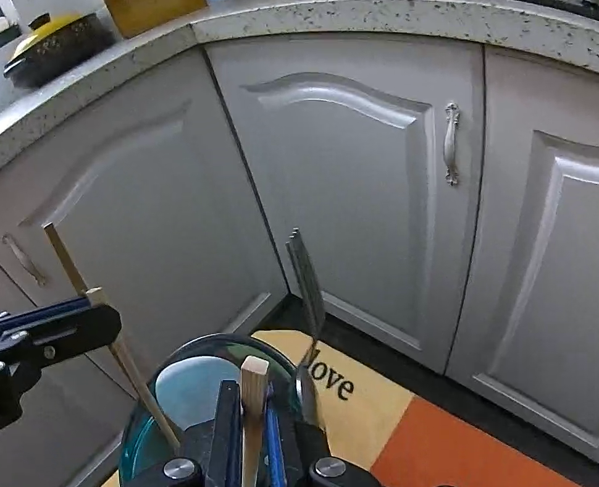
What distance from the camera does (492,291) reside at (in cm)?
52.3

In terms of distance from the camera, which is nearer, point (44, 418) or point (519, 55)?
point (519, 55)

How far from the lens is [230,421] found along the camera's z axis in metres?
0.090

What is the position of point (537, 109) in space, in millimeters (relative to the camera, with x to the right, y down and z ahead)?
(249, -145, 322)

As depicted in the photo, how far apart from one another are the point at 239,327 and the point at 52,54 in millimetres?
775

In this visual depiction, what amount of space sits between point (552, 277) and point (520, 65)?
0.270 m

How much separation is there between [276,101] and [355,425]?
0.477 meters

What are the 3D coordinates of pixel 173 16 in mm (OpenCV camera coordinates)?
(-271, -549, 754)

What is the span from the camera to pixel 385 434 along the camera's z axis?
10.85 inches

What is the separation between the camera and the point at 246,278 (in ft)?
2.857

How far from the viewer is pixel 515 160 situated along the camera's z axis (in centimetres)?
37.9

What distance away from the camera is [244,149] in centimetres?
71.9

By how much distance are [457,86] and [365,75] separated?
11.9cm

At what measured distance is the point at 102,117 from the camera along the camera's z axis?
48.9 centimetres

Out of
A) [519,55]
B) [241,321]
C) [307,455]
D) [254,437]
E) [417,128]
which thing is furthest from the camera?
[241,321]

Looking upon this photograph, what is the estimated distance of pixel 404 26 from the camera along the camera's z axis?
34.3cm

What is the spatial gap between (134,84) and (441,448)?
601 millimetres

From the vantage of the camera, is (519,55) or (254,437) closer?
(254,437)

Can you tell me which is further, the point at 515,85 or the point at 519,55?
the point at 515,85

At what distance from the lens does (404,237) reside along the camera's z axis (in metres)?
0.589

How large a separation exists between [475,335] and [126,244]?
623mm

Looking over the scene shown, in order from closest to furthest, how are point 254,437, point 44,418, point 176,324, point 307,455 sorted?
point 307,455
point 254,437
point 44,418
point 176,324

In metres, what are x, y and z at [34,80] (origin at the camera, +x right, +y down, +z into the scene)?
(-0.561, -0.392, 0.640)
